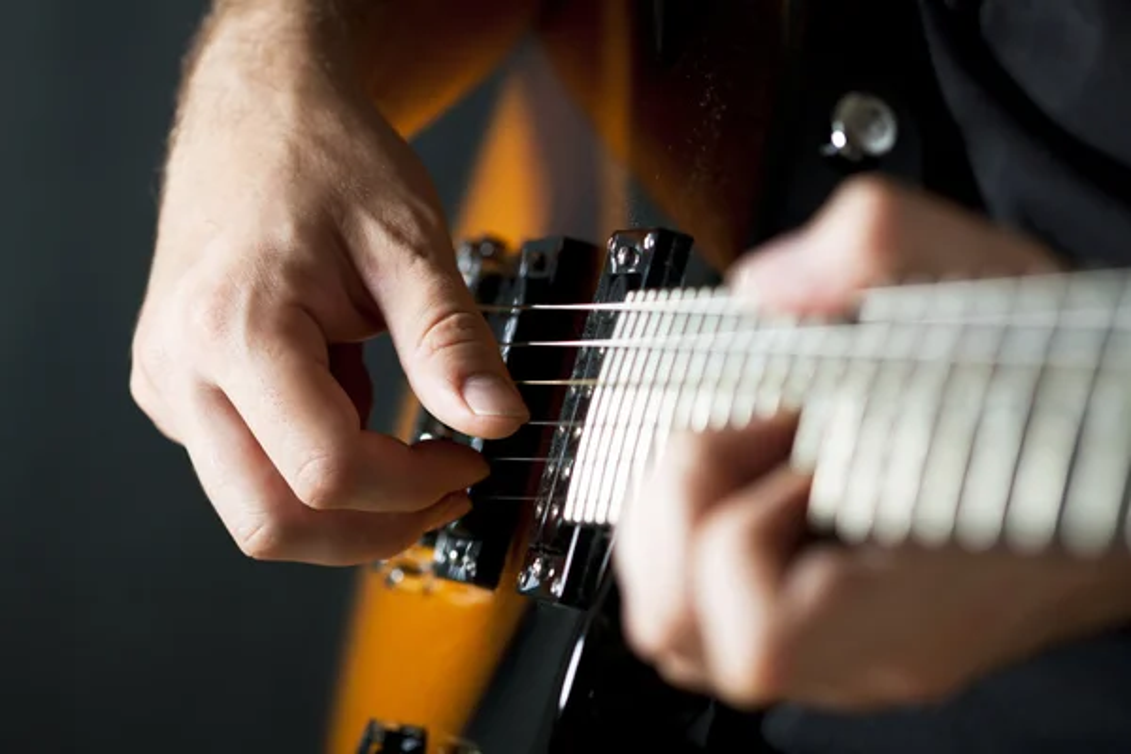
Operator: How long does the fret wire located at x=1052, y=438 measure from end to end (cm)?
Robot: 5.2
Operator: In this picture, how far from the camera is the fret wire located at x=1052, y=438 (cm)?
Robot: 33.6
